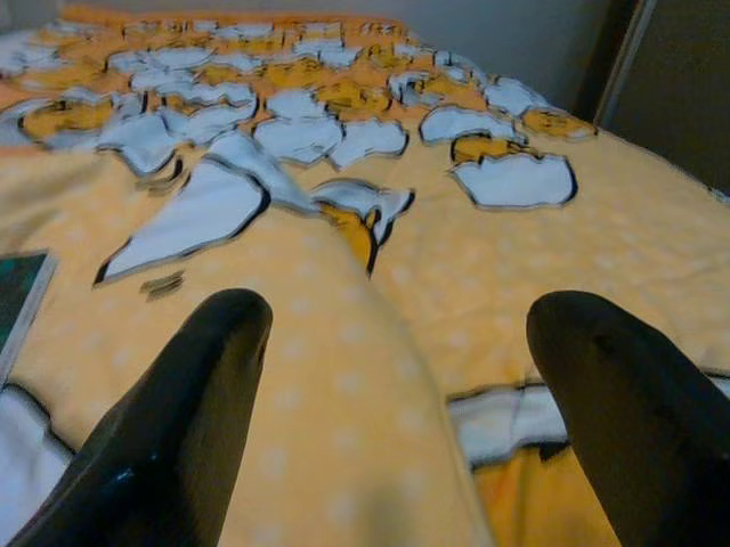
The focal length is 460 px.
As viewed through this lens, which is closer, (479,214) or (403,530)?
(403,530)

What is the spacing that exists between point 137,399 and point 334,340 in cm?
16.6

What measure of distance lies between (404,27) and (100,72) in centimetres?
64.9

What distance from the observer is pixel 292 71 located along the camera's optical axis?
30.19 inches

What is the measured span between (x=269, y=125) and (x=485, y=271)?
350 mm

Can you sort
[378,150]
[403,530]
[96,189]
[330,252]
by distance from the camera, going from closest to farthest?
[403,530], [330,252], [96,189], [378,150]

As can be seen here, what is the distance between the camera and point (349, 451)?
19.3cm

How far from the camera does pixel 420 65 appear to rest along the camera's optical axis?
2.657ft

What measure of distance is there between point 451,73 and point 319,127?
33.2 centimetres

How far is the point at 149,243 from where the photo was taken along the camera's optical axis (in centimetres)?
29.5

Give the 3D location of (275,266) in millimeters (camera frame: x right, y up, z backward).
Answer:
(-51, 3, -265)

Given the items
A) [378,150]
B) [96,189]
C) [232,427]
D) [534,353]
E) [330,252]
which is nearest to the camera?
[232,427]

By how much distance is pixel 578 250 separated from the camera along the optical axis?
0.366 metres

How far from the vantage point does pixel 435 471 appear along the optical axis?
0.193 metres

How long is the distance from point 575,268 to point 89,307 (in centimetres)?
32.4

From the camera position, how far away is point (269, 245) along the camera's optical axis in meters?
0.277

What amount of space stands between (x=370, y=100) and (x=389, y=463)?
559 millimetres

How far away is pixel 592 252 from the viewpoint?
36.4 cm

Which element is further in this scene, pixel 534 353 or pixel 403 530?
pixel 403 530

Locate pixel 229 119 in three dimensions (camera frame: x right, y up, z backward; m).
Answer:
(-0.167, 0.188, -0.576)

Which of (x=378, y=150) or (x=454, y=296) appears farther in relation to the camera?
(x=378, y=150)

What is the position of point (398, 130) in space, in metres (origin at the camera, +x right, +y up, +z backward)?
(0.041, 0.167, -0.554)

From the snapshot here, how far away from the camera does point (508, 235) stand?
0.379 metres
